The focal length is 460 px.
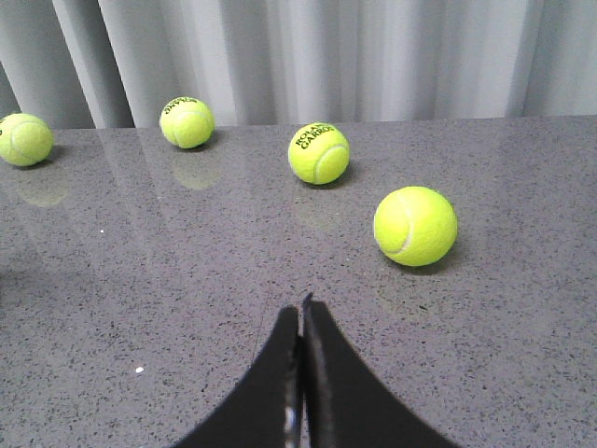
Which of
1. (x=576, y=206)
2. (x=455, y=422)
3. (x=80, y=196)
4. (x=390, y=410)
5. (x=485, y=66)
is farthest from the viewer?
(x=485, y=66)

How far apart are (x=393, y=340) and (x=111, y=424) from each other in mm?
195

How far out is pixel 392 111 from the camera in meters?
0.652

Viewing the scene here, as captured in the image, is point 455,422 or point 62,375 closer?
point 455,422

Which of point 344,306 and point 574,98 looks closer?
point 344,306

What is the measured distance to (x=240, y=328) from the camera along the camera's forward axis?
0.350 metres

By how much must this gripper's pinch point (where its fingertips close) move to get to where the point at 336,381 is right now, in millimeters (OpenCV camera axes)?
(4, -3, -38)

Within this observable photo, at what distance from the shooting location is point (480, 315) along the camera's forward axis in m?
0.342

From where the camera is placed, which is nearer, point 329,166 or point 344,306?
point 344,306

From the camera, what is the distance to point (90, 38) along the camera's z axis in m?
0.651

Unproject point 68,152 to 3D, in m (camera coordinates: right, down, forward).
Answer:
(-0.315, -0.084, 0.642)

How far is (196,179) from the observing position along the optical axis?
0.551 m

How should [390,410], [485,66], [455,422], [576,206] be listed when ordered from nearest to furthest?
[390,410]
[455,422]
[576,206]
[485,66]

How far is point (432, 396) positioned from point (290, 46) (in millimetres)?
486

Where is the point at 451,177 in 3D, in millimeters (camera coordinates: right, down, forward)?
(172, -39, 508)

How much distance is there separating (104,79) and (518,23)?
568mm

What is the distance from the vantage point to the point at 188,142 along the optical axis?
0.605 m

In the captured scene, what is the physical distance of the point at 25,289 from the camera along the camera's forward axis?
0.408 metres

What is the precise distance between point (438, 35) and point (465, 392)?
1.544 ft

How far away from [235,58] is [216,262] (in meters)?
0.339

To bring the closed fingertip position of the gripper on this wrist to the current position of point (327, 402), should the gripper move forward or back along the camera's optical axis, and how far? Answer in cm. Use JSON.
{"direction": "back", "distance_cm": 4.3}

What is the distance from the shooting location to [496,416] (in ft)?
0.910

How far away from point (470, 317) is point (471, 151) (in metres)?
0.273

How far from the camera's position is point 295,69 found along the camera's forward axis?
2.106 feet

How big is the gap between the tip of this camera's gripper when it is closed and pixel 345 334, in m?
0.231

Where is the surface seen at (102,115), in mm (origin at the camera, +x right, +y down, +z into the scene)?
(-296, -150, 707)

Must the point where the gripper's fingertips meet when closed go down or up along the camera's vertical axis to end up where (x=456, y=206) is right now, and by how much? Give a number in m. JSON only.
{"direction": "up", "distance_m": 0.038}
